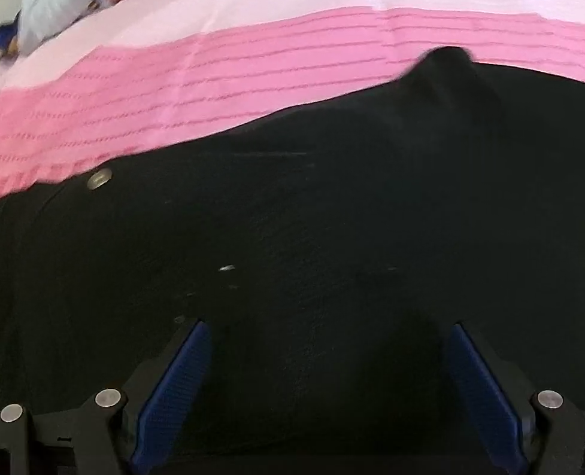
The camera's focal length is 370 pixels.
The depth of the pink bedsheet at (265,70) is 0.237 m.
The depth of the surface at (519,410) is 0.063 m.
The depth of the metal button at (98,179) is 0.152 m.
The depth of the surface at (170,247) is 0.141 m.
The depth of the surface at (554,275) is 0.128 m.
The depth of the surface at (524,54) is 0.209 m.
